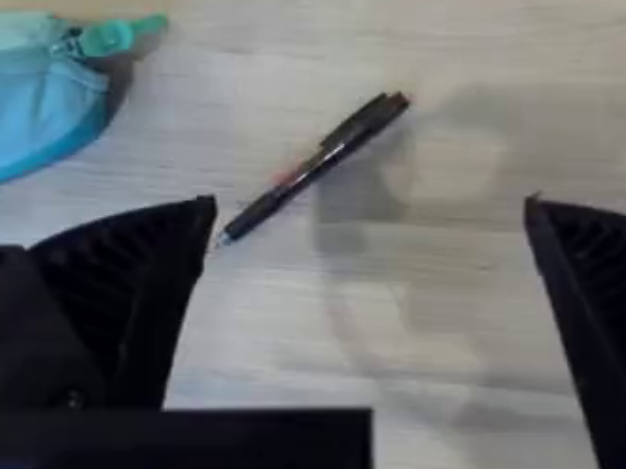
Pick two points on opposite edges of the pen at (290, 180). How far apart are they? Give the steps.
True span ≈ 13.3 cm
Edges: (218, 236), (402, 95)
Span in pixels = √((402 - 218)² + (236 - 95)²) = 232 px
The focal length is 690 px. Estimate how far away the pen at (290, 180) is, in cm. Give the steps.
Depth = focal length × true span / span in pixels = 690 × 13.3 / 232 = 39.6 cm
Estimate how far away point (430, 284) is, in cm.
39.3
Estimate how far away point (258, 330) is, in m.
0.401
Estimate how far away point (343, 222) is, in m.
0.397
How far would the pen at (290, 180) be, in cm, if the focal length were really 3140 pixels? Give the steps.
Depth = focal length × true span / span in pixels = 3140 × 13.3 / 232 = 180.0 cm
